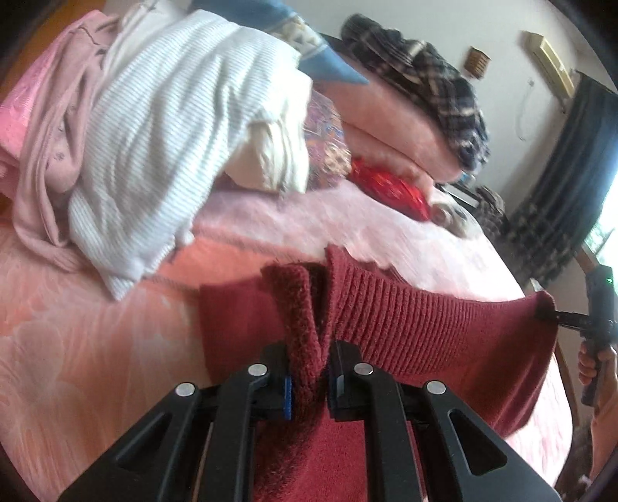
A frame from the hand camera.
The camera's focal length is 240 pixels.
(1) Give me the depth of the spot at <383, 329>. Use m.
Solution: It's about 0.140 m away.
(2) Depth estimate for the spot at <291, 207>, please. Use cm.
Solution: I'd estimate 45.5 cm.
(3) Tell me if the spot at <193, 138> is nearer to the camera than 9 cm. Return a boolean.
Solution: false
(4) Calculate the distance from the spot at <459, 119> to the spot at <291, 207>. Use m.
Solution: It comes to 0.607 m.
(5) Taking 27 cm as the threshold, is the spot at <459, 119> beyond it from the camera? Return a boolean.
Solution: true
